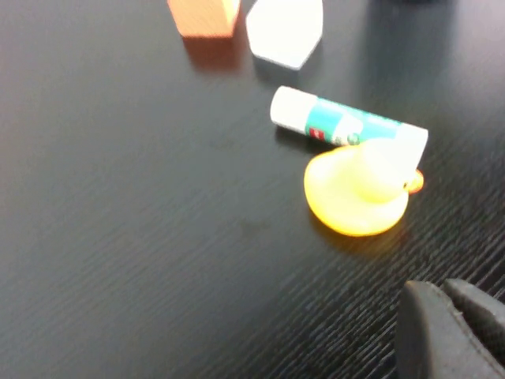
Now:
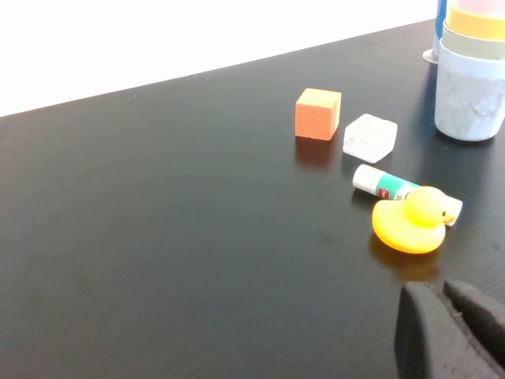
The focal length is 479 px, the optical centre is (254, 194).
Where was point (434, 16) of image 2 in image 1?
out of view
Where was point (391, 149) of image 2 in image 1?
[320, 37]
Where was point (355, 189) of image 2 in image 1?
[277, 127]
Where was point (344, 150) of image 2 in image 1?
[253, 52]
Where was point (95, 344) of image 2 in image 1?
out of view
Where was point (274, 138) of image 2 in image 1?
[152, 47]
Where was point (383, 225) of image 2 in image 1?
[322, 203]
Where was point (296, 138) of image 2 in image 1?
[184, 41]
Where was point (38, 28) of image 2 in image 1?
out of view
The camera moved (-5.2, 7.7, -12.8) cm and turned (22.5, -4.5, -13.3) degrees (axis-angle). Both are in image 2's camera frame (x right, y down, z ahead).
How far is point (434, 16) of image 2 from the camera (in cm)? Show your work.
Match in image 1: out of view, so can't triangulate
Depth by eye ≈ 80.3 cm
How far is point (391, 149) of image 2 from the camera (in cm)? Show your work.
Match in image 1: (320, 37)
Lens distortion: small
Corrected for the turn = (320, 37) rotated by (-22.5, 4.5, 13.3) degrees = (368, 251)
Shift in y = 251 − 149 = 102 px
Pixels from centre = 251 − 194 = 57 px
Depth = (focal length × move down − pixels from centre × move ahead) / shift = (479 × 7.7 − 57 × (-12.8)) / 102 = (3688.3 − (-729.6)) / 102 = 4417.9 / 102 = 43.3 cm
